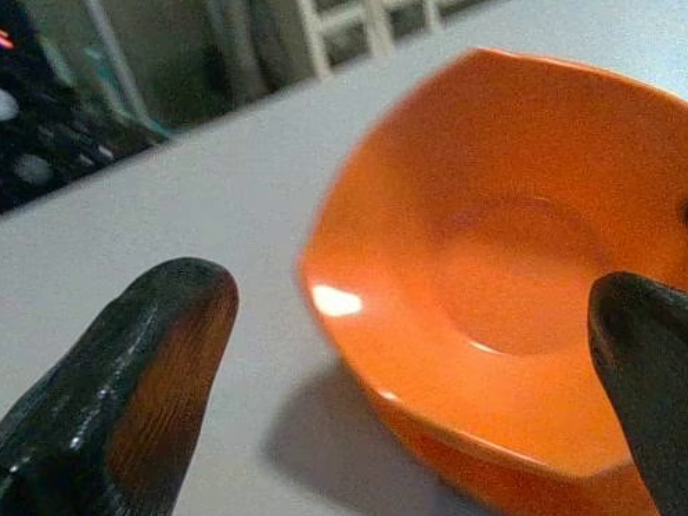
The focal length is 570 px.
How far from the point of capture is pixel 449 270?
0.277 metres

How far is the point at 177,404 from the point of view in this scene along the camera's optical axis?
7.9 centimetres

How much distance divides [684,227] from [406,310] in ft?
0.409

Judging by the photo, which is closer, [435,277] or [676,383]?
[676,383]

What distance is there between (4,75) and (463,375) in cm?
86.6

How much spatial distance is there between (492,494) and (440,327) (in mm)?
79

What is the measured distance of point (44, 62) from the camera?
0.986 m

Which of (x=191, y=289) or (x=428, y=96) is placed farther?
(x=428, y=96)

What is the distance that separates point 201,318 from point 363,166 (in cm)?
19.2

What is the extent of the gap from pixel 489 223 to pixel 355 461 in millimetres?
130

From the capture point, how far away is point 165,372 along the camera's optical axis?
0.073 metres

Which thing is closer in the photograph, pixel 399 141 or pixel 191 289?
pixel 191 289

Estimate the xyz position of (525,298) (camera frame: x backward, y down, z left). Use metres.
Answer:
(-0.263, 0.019, -0.086)

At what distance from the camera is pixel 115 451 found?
0.063 meters

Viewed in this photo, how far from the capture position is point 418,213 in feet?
0.916

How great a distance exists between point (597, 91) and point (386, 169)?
0.101 m

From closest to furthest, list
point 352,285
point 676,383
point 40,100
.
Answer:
point 676,383
point 352,285
point 40,100

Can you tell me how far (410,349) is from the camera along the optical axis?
252 millimetres

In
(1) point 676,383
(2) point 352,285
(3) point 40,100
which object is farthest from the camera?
(3) point 40,100

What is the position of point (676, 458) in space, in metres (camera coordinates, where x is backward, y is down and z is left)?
(-0.076, 0.027, -0.045)

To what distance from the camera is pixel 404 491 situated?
22.9 cm

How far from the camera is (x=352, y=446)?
25.1 centimetres

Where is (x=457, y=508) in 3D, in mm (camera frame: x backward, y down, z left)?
(-218, 97, -44)
